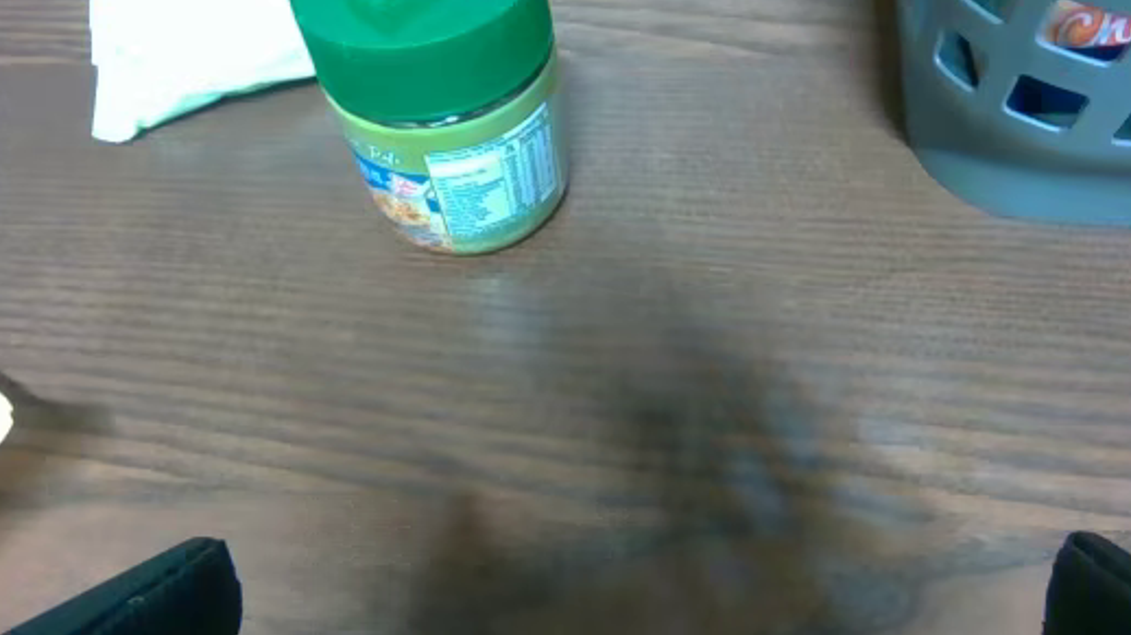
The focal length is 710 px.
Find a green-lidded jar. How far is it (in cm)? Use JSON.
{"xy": [422, 9], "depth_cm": 17.5}
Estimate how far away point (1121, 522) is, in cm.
17.8
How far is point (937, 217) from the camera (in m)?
0.23
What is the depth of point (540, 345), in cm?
21.7
